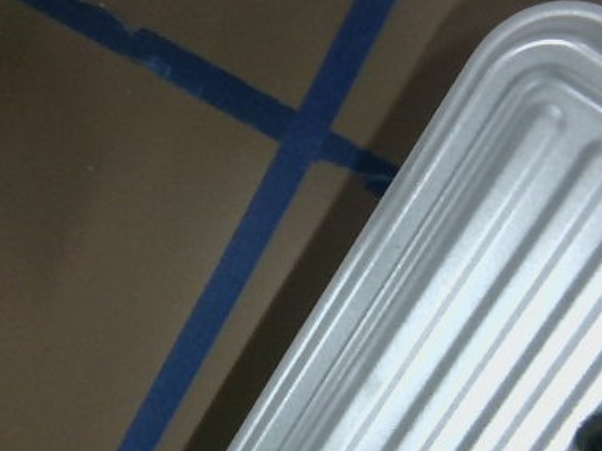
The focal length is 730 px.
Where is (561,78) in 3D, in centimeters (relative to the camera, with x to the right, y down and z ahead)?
(7.1, -4.0, 19.7)

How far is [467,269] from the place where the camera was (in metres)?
0.208

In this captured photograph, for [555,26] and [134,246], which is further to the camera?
[134,246]

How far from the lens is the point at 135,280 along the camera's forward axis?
0.211m

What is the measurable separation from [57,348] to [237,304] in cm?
5.4

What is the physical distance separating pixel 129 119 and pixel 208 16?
35mm

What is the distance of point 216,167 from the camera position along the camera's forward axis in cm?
20.4

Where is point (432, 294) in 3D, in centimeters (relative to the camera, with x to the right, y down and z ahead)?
(3.8, 2.0, 20.9)

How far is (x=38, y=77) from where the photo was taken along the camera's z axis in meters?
0.201

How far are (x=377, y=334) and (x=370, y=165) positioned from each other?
0.049 m

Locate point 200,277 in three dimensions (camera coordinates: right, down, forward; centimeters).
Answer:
(-2.8, 1.5, 21.1)

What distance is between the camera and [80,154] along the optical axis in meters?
0.204

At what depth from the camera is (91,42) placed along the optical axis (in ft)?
0.651

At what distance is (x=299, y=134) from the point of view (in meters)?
0.202

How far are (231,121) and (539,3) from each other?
0.088 meters

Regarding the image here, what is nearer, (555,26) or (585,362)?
(555,26)

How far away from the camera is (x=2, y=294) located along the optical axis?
0.213 metres

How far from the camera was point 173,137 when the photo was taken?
20.3 cm

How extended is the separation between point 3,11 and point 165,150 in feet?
0.176

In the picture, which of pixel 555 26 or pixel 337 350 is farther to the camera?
pixel 337 350

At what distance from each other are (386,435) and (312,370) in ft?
0.101
